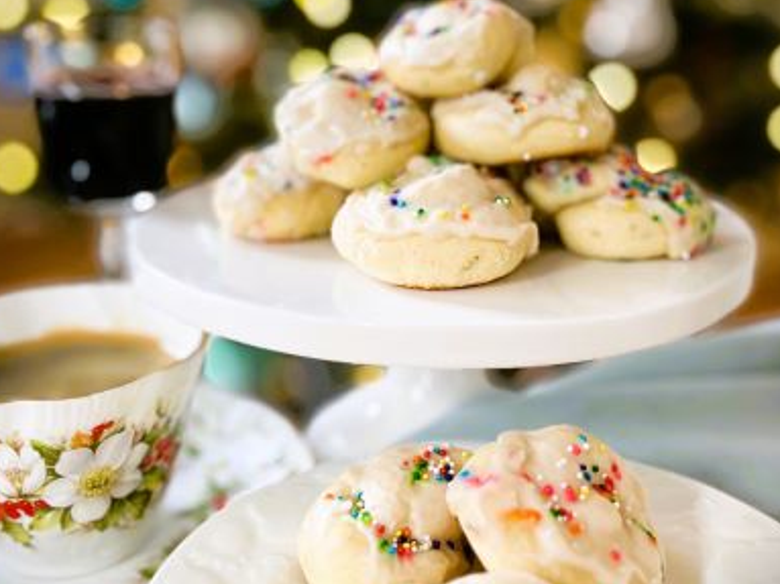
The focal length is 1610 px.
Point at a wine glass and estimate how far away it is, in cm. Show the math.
Position in the image: (106, 117)
Edges: (100, 15), (113, 275)
Span in the image = √((113 − 100)² + (275 − 15)²) = 260 px
True span ≈ 11.2 cm
Depth = focal length × true span / span in the image = 1610 × 11.2 / 260 = 69.4 cm
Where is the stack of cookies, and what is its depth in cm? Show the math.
Position in the image: (471, 165)
Edges: (247, 153), (699, 190)
Span in the image = √((699 − 247)² + (190 − 153)²) = 454 px
True span ≈ 16.3 cm
Depth = focal length × true span / span in the image = 1610 × 16.3 / 454 = 57.8 cm
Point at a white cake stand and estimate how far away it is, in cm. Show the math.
Position in the image: (422, 320)
Edges: (141, 289), (734, 308)
Span in the image = √((734 − 141)² + (308 − 289)²) = 593 px
True span ≈ 19.8 cm
Depth = focal length × true span / span in the image = 1610 × 19.8 / 593 = 53.8 cm
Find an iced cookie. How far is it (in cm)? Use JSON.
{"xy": [565, 521], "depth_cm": 45.9}
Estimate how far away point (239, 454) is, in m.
0.614
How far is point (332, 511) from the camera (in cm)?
47.9
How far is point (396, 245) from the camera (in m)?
0.537
